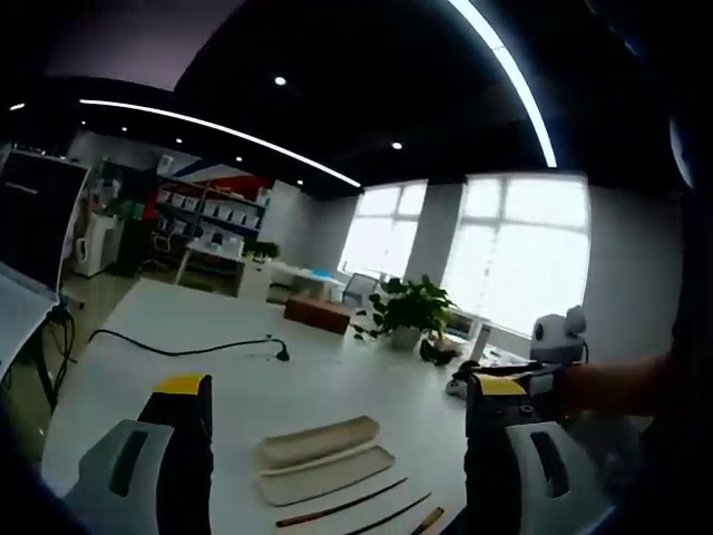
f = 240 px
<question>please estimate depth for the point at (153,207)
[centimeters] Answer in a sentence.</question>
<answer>The z-distance from the camera to the point at (153,207) is 302.7 centimeters.</answer>
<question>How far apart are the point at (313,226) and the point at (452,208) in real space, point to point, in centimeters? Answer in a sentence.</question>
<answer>The Euclidean distance from the point at (313,226) to the point at (452,208) measures 410.3 centimeters.</answer>
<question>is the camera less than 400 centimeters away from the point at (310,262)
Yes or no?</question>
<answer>No.</answer>
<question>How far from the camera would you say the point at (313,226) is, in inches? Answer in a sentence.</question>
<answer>The point at (313,226) sits 247.8 inches from the camera.</answer>
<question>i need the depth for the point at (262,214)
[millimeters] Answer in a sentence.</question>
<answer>The point at (262,214) has a depth from the camera of 5437 millimeters.</answer>
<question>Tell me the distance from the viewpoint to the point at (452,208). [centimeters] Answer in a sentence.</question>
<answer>The point at (452,208) sits 295.2 centimeters from the camera.</answer>
